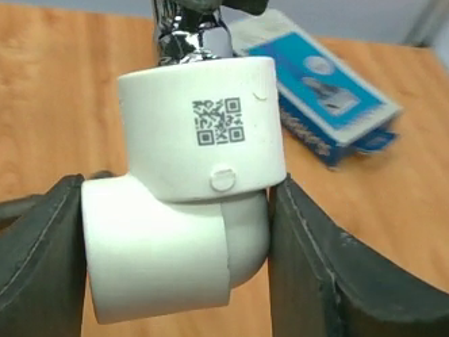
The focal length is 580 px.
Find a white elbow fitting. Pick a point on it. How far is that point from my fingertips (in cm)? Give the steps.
Where the fingertips would meet: at (154, 197), depth ≈ 14.9 cm
White elbow fitting: at (177, 237), depth ≈ 12.5 cm
Ahead = object depth - fingertip depth = 12.5 - 14.9 = -2.4 cm
Right of the fingertips ≈ 0.6 cm
Down from the fingertips ≈ 0.6 cm
Total distance = √(ahead² + right² + down²) = √((-2.4)² + 0.6² + 0.6²) = 2.5 cm
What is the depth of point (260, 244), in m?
0.131
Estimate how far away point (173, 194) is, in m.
0.125
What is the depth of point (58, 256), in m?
0.107
